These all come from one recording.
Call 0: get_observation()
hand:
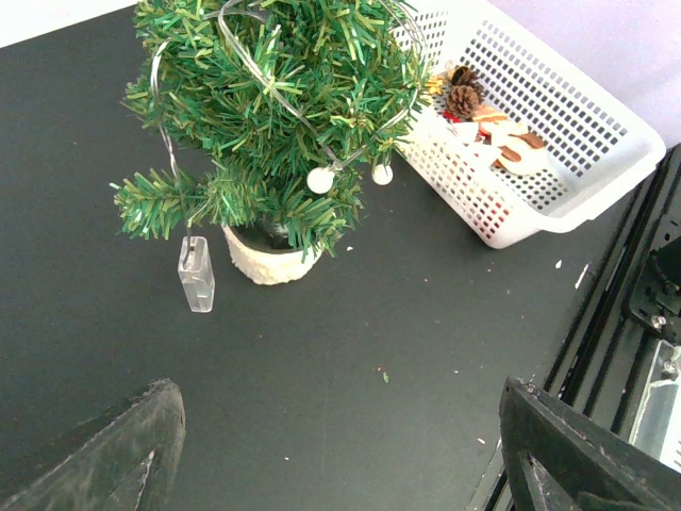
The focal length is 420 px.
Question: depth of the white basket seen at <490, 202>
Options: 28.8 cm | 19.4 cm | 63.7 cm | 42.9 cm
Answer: 42.9 cm

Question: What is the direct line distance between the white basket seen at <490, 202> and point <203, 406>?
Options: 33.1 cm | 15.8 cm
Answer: 33.1 cm

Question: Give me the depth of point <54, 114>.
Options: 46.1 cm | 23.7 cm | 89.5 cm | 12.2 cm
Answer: 46.1 cm

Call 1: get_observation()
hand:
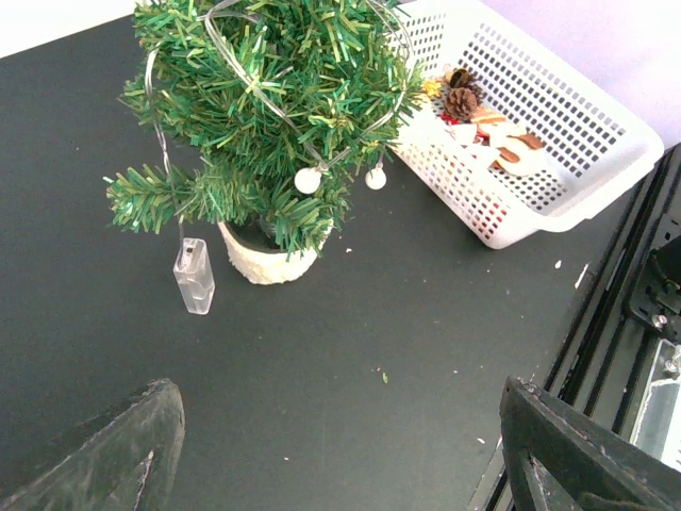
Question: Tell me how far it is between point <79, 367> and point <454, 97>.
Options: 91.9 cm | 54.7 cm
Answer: 54.7 cm

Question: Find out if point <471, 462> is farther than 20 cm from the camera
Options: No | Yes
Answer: Yes

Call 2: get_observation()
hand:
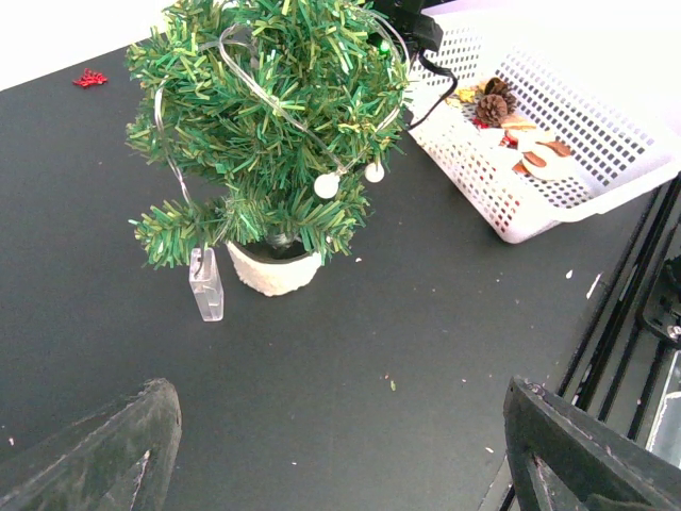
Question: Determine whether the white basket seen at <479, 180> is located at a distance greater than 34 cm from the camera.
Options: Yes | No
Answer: Yes

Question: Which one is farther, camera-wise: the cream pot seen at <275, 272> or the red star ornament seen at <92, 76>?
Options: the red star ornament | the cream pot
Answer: the red star ornament

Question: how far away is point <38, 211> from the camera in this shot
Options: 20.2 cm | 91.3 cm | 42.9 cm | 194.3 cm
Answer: 42.9 cm

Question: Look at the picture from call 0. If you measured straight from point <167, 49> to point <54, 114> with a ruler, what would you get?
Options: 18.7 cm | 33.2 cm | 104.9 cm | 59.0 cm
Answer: 33.2 cm

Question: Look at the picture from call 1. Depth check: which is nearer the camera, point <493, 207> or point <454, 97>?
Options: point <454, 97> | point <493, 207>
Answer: point <493, 207>

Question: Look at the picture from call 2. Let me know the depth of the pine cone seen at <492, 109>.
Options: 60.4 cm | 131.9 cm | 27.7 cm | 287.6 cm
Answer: 60.4 cm

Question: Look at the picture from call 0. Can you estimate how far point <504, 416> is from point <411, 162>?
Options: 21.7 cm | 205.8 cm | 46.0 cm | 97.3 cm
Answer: 46.0 cm

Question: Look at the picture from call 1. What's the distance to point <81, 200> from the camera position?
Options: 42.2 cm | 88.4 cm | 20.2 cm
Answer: 42.2 cm

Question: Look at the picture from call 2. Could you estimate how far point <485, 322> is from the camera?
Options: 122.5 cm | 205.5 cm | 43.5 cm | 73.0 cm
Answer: 43.5 cm

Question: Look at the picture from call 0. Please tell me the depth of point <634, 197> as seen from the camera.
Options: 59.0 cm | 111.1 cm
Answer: 59.0 cm

